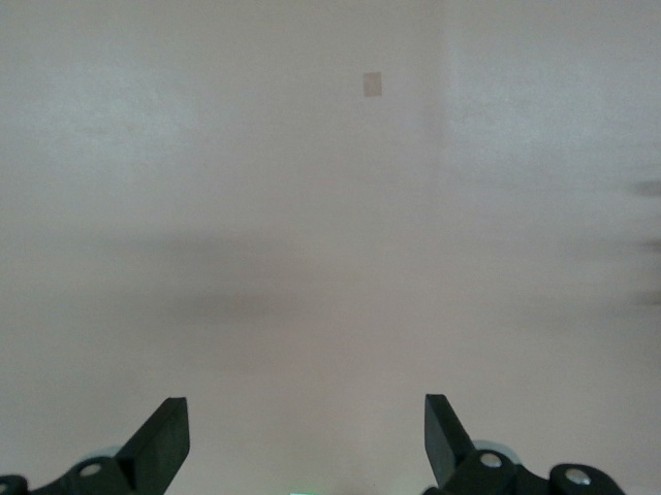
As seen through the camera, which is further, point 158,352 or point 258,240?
point 158,352

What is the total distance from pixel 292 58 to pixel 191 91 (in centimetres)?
14.4

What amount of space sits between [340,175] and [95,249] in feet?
1.24

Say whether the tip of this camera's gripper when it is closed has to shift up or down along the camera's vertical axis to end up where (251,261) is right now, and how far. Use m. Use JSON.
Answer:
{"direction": "up", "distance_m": 0.049}

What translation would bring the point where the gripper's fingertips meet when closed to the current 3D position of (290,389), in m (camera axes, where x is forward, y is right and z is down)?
(0.452, -0.056, 0.150)

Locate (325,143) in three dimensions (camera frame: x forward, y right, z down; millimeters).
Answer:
(541, -11, -146)

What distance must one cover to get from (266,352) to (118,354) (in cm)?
23.5

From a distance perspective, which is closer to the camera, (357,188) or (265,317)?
(357,188)

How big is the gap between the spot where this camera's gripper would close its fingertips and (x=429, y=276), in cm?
43.2

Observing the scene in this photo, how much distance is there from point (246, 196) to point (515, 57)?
0.40 m

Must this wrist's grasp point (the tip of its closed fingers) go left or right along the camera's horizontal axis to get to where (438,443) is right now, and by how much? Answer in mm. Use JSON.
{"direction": "right", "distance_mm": 45}

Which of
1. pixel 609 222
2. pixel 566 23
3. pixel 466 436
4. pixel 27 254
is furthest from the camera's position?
pixel 27 254

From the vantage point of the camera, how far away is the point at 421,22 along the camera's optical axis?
1.659 feet

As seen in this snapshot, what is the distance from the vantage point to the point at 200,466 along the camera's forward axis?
65.2 cm

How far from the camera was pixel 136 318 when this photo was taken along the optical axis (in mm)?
606

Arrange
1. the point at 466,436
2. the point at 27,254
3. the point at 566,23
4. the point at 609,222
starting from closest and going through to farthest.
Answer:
the point at 466,436, the point at 566,23, the point at 609,222, the point at 27,254

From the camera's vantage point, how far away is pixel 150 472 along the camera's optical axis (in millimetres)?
120

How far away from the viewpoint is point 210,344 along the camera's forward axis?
608 mm

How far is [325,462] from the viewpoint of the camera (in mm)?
639

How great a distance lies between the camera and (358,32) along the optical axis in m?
0.51

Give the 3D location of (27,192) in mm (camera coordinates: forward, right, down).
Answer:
(576, -445, -87)

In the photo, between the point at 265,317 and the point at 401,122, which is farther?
the point at 265,317

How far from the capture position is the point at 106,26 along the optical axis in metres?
0.53

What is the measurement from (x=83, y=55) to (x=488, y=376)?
0.73 metres

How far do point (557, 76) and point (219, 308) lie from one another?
0.56 m

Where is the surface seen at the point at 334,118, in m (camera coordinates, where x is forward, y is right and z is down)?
(0.534, 0.001, -0.179)

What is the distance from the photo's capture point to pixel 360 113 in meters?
0.53
